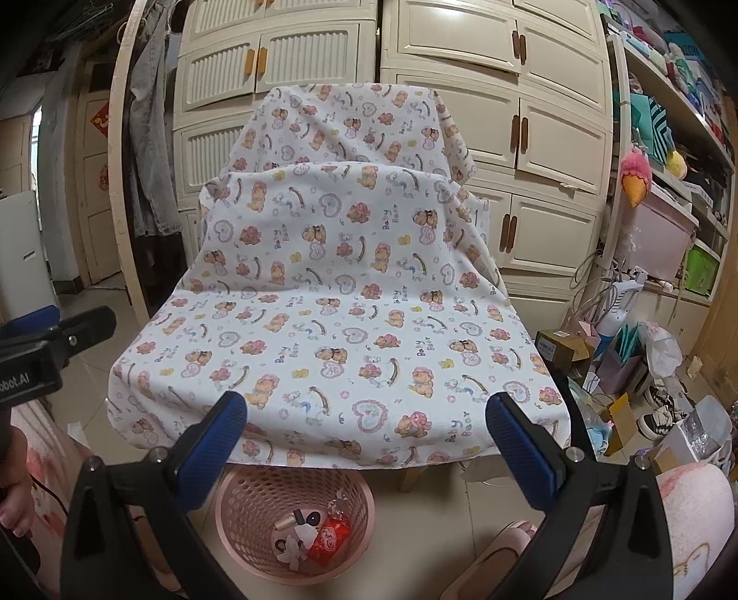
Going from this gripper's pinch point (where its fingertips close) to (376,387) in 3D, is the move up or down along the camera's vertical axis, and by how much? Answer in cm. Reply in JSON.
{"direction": "down", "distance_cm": 4.1}

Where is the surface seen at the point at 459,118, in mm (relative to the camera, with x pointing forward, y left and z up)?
(574, -238, 494)

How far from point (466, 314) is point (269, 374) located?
0.985 ft

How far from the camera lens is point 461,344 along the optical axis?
0.353 m

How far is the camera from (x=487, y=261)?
422 millimetres

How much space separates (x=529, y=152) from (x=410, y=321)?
62.3 centimetres

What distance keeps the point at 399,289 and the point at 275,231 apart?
0.705 feet

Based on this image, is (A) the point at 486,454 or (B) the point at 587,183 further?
(B) the point at 587,183

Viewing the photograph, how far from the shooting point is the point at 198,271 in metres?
0.415

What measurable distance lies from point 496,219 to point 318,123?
1.719ft

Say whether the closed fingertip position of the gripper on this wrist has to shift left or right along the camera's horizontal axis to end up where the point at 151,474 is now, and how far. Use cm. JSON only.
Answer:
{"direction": "left", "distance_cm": 6.0}

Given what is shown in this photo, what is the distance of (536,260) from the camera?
2.448ft

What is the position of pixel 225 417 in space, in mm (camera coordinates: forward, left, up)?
(87, 51, -38)

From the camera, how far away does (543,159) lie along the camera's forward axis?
59.5 cm

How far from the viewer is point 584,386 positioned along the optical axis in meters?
0.784

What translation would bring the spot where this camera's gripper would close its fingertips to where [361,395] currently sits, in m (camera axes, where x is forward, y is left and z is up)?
(0.142, 0.006, -0.046)

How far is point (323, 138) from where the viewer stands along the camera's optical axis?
0.519 m

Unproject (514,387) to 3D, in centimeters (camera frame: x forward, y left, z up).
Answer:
(28.0, -16.6, -8.6)

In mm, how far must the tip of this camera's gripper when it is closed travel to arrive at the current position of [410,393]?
159

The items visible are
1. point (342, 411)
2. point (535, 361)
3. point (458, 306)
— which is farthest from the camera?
point (458, 306)

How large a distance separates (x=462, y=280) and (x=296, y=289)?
275mm

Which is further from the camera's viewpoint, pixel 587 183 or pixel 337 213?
pixel 587 183

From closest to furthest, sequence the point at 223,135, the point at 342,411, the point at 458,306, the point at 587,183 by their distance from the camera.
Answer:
the point at 342,411 < the point at 458,306 < the point at 223,135 < the point at 587,183

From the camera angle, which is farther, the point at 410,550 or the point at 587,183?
the point at 587,183

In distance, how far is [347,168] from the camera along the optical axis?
36.8 centimetres

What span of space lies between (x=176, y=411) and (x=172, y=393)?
45 millimetres

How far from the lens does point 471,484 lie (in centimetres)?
55.9
